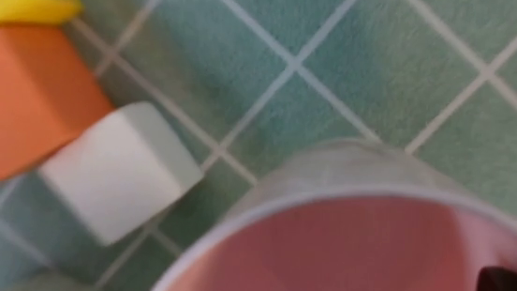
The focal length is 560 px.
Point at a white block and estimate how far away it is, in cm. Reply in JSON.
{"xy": [127, 168], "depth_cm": 16.7}
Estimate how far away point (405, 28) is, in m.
0.17
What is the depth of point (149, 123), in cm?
17.5
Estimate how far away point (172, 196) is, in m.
0.17
